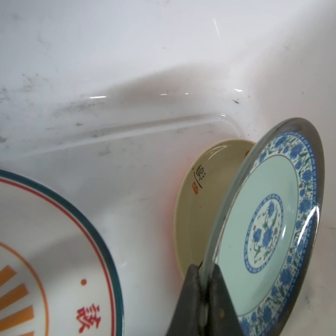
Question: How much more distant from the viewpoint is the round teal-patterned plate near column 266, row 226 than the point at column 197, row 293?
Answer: 2.1 in.

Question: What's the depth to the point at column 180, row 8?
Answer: 4.8 in.

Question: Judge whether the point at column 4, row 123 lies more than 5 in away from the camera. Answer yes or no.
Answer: Yes.

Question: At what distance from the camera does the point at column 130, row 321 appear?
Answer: 6.0 in.

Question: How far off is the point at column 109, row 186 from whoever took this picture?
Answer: 6.6 in.

